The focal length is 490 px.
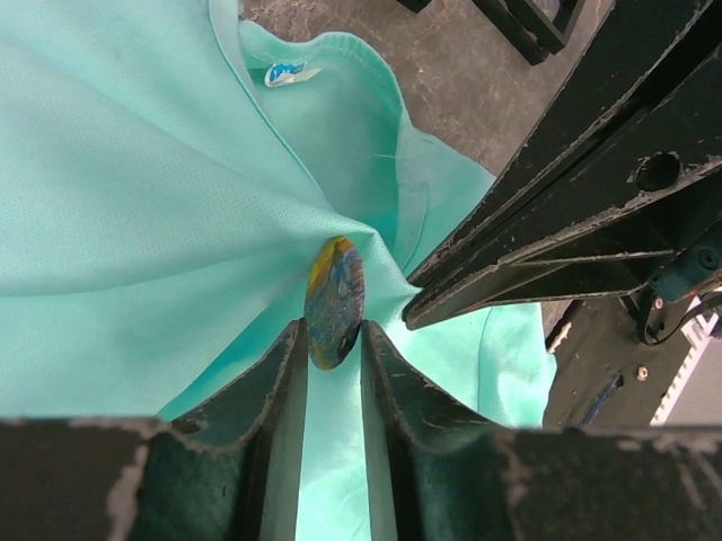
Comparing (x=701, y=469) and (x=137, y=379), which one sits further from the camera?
(x=137, y=379)

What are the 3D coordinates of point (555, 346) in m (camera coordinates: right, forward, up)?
(0.135, 0.345, -0.053)

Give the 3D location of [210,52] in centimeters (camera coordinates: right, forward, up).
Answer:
(-6.4, 20.3, 9.2)

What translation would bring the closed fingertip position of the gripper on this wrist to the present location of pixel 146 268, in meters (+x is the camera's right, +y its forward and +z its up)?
(-0.064, 0.011, 0.020)

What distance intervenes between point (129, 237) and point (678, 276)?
17.5 cm

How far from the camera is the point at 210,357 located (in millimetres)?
179

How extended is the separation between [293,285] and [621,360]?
30.4 centimetres

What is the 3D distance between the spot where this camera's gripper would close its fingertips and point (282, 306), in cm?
3.4

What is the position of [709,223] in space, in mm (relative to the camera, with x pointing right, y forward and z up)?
(91, 131, 12)

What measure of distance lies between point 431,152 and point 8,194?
0.676 feet

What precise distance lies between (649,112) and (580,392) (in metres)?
0.284

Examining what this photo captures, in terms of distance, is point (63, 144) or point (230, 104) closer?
point (63, 144)

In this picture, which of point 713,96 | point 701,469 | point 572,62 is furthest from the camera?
point 572,62

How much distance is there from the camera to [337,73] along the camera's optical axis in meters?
0.281

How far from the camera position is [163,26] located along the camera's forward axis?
197 millimetres

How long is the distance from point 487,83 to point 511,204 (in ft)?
0.760

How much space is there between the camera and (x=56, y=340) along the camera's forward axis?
0.189 m

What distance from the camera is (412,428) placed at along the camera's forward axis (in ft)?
0.237

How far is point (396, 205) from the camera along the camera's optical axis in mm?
285

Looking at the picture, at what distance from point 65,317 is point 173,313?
0.154 feet

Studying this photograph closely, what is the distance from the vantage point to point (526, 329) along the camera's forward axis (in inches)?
11.80

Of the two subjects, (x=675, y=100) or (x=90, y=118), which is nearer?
(x=675, y=100)

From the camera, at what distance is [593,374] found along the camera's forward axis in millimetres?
359

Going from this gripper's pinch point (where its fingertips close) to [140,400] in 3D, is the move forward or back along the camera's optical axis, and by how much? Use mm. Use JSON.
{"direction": "forward", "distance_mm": 31}

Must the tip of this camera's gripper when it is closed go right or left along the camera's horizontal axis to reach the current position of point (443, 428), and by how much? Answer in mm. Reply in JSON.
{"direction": "right", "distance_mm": 20}

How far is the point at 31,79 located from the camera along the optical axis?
0.515ft

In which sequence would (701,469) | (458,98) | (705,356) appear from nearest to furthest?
(701,469) → (458,98) → (705,356)
